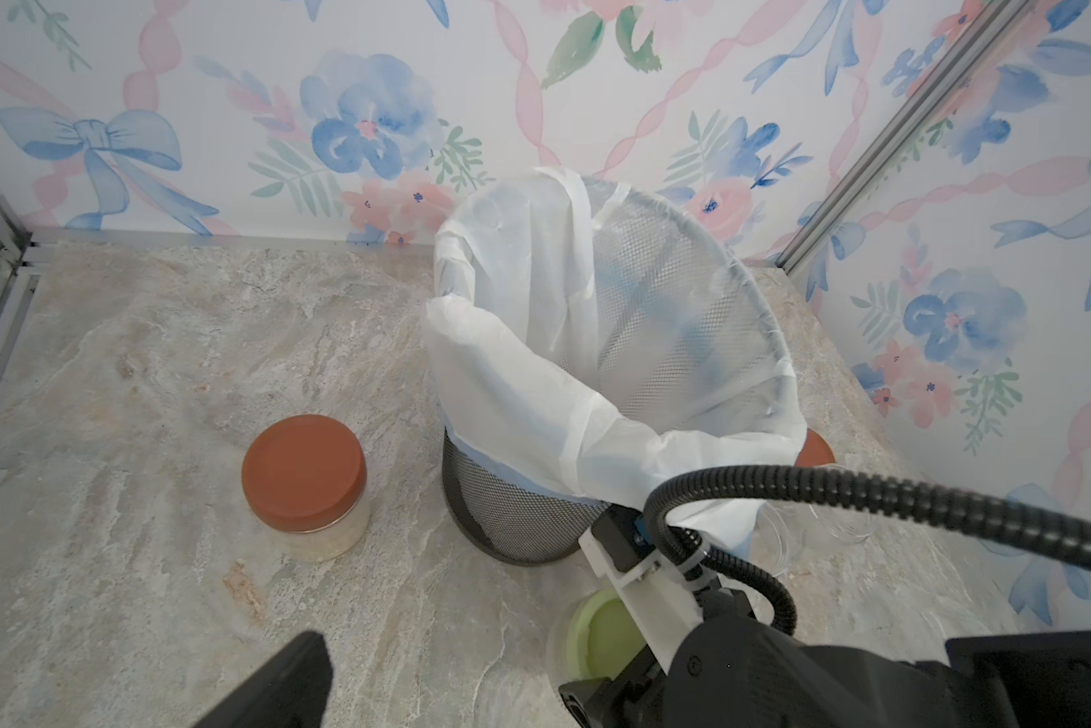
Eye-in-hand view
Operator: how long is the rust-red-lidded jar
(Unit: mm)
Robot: 119
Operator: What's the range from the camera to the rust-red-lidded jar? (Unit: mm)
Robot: 325
